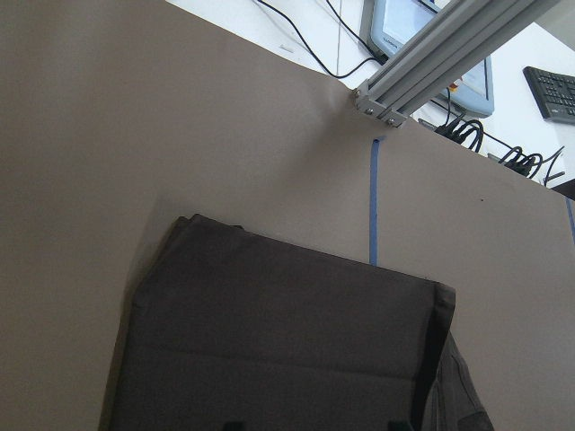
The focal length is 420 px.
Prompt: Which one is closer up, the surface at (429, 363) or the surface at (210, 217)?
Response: surface at (210, 217)

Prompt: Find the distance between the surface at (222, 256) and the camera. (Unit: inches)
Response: 14.0

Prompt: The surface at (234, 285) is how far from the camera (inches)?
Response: 13.9

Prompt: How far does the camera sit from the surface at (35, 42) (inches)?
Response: 13.6

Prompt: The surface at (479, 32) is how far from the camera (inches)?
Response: 15.2

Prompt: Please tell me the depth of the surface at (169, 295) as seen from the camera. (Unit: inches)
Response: 12.7

